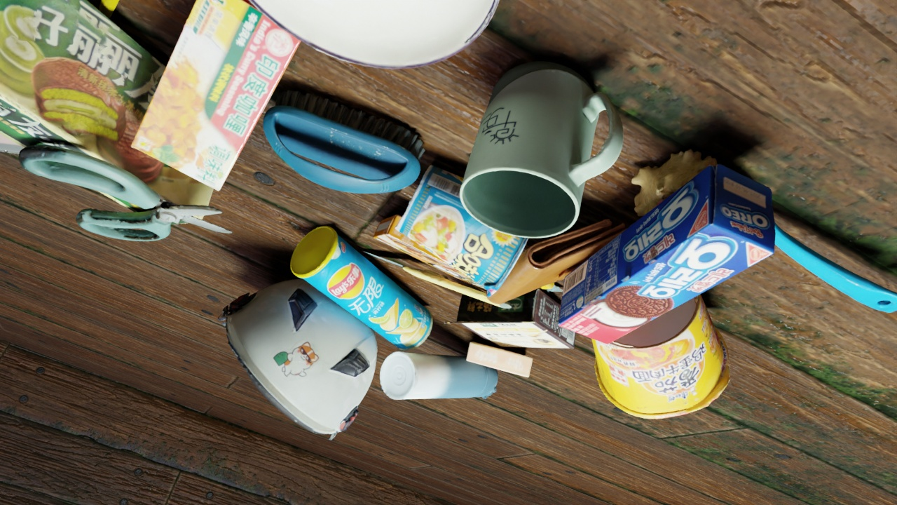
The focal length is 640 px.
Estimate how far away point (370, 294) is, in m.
0.80
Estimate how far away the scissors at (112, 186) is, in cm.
54.6
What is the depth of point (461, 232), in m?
0.56
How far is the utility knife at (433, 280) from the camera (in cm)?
76.5
